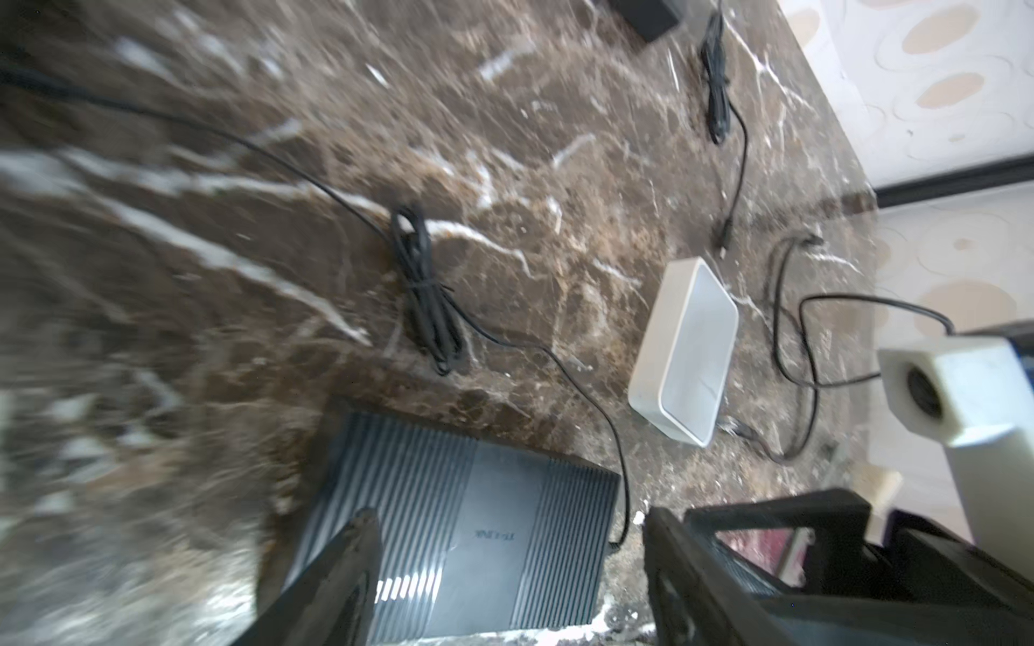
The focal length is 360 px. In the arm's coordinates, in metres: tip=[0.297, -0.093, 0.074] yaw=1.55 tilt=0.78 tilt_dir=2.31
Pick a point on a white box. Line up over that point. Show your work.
White box: pixel (676, 384)
Where the gripper would land: (437, 479)
Error right in the picture ~ 0.159 m
Error up in the picture ~ 0.020 m
Picture right, in the arm's axes = (cos(yaw), sin(yaw)) = (cos(1.55), sin(1.55)) = (0.021, 1.000)
Picture up, in the arm's axes = (-sin(yaw), cos(yaw)) = (-1.000, 0.021)
Move = error right * picture right + error up * picture up = 0.159 * (0.021, 1.000) + 0.020 * (-1.000, 0.021) = (-0.017, 0.159) m
Target = tip + move = (0.297, -0.093) + (-0.017, 0.159) = (0.280, 0.066) m
Length of the move = sqrt((-0.017)**2 + 0.159**2) = 0.160 m
Already lined up (within 0.02 m)? 0.160 >= 0.02, so no
